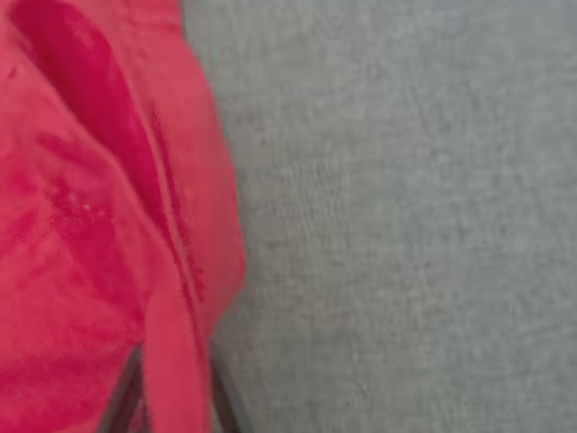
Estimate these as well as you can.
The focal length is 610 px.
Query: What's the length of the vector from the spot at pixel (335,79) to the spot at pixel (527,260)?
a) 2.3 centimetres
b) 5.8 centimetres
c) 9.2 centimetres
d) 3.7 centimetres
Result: b
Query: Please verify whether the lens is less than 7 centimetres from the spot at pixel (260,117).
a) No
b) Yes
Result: a
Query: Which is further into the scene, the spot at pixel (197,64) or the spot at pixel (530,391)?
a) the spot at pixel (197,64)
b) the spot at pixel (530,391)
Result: a
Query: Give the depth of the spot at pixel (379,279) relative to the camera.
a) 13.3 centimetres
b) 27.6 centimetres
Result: a
